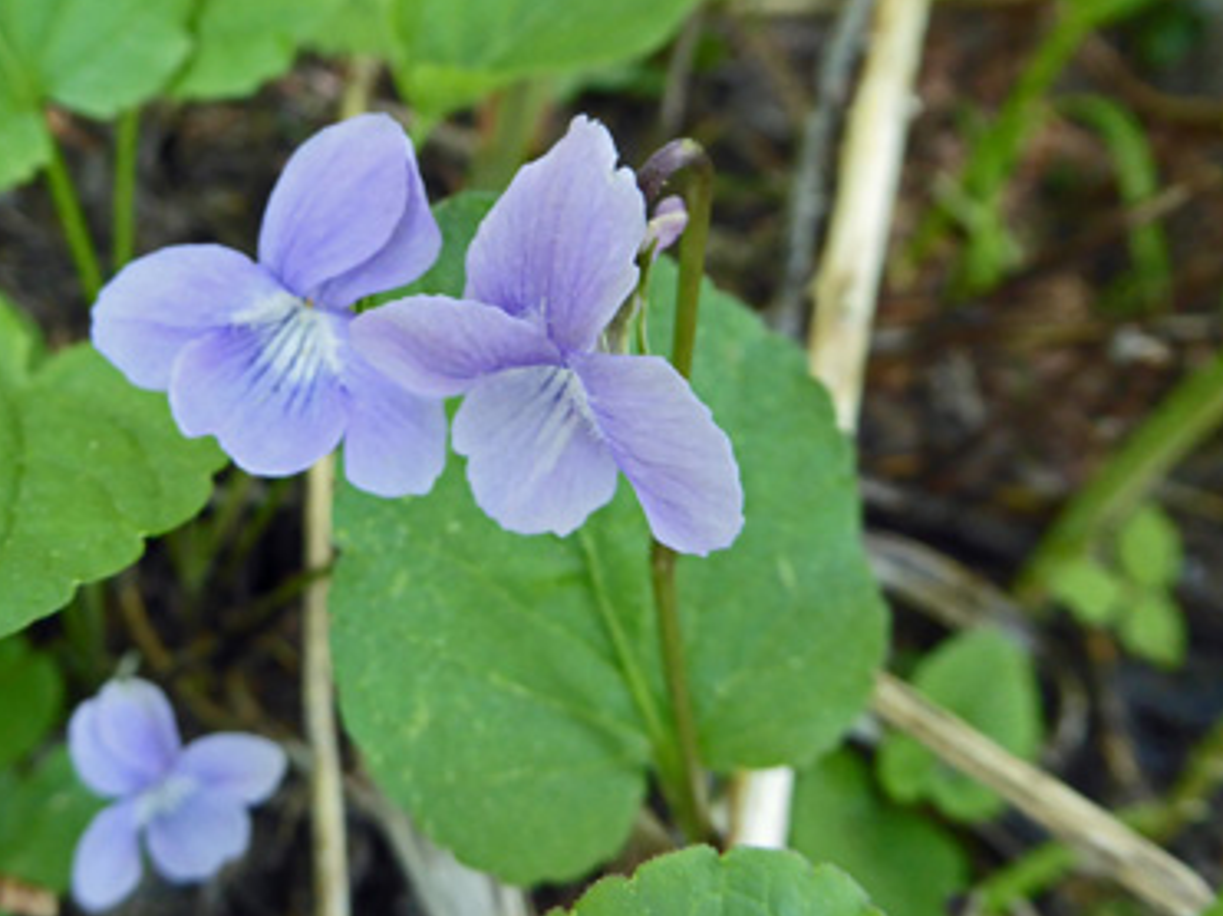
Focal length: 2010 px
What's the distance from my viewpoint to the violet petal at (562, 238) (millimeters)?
104 millimeters
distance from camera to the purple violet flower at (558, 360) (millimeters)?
107 millimeters
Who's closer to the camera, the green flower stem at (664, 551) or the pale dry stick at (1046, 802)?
the green flower stem
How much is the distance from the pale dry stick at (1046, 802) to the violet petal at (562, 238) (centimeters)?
7.8 centimeters
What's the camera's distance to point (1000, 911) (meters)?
0.173 meters
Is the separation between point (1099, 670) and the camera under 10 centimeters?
no
